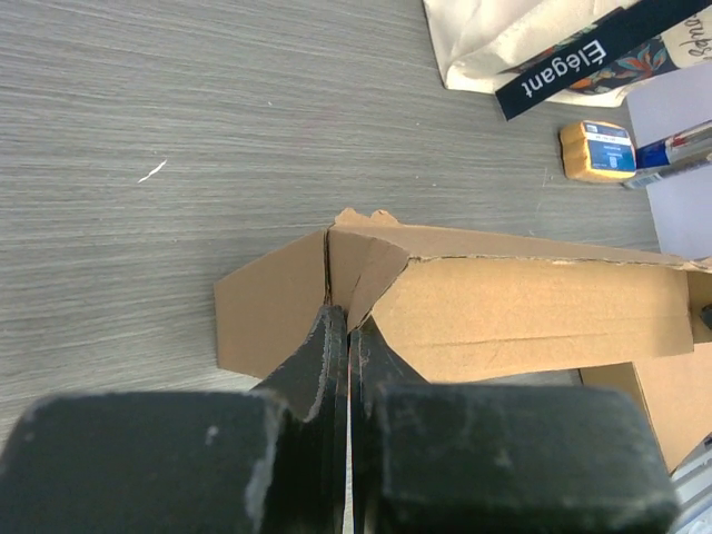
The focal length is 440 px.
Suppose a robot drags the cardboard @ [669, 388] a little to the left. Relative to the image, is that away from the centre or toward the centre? toward the centre
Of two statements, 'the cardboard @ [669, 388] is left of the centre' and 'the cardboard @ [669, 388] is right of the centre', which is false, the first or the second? the first
